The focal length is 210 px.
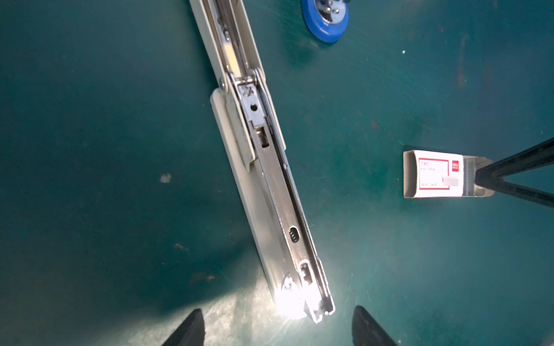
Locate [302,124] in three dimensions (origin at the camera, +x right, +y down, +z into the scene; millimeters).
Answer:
(19, -33, 160)

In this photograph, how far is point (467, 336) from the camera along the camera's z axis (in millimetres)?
208

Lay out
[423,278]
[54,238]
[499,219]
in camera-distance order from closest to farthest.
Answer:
[54,238] < [423,278] < [499,219]

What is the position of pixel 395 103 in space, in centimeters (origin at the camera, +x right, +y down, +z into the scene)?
(10.7, -5.7, 19.5)

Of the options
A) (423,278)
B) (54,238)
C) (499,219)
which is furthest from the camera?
(499,219)

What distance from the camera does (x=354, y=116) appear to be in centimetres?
17.7

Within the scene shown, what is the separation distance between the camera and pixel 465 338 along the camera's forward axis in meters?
0.206

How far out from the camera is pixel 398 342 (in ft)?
0.569

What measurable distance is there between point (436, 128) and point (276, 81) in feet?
0.560

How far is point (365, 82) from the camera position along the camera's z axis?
18.5cm

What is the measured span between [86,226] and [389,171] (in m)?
0.216

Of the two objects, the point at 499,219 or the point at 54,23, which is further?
the point at 499,219

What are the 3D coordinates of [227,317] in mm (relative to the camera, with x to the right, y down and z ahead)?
(-32, 87, 127)

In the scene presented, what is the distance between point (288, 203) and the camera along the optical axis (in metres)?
0.119

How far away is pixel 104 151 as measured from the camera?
4.51 inches

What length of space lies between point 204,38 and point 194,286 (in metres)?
0.134

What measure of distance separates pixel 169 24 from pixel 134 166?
81 millimetres

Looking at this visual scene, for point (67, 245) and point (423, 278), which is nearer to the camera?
point (67, 245)

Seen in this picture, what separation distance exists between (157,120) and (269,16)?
4.07 inches

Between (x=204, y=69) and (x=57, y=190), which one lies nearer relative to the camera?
(x=57, y=190)

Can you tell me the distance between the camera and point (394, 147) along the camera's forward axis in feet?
0.625

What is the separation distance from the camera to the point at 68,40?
0.378 feet

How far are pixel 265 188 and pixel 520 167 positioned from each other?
0.729 feet
